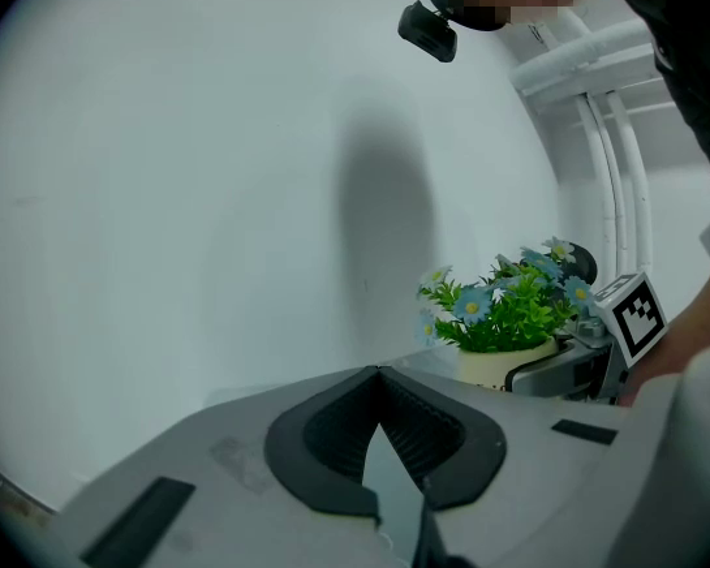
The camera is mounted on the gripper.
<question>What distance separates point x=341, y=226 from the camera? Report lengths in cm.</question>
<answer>31.0 cm</answer>
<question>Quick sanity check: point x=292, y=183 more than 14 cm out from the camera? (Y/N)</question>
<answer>Y</answer>
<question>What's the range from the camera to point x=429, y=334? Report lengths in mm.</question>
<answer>181 mm</answer>
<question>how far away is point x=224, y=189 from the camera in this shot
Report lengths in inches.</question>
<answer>9.4 in</answer>
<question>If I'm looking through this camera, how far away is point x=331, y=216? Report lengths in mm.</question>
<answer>302 mm</answer>
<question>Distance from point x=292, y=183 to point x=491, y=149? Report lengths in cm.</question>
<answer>57.5 cm</answer>
